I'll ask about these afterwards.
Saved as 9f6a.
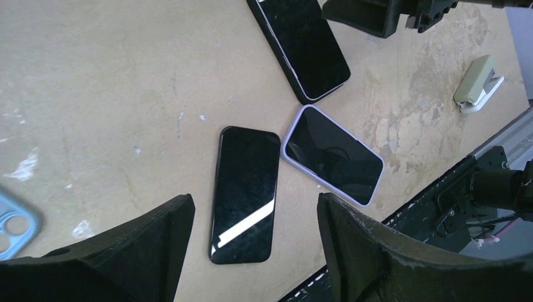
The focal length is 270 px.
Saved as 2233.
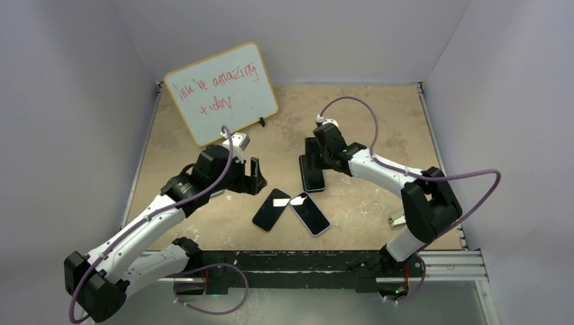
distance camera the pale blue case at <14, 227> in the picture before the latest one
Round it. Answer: 9 in.
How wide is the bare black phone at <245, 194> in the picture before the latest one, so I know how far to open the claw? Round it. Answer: Best guess: 3 in.
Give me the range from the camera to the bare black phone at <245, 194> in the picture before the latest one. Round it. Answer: Somewhere near 12 in.
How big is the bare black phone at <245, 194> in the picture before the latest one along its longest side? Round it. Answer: I'd say 6 in.
